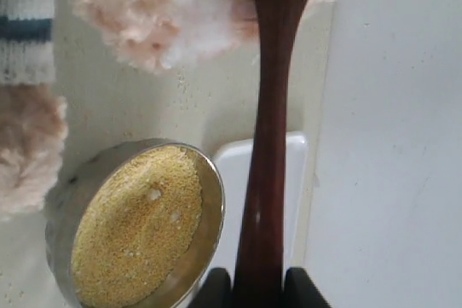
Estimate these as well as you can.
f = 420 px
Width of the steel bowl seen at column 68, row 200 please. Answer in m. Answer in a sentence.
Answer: The steel bowl seen at column 68, row 200 measures 0.136 metres across.
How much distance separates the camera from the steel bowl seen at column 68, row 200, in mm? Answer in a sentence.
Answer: Relative to the camera, the steel bowl seen at column 68, row 200 sits at a depth of 258 millimetres.
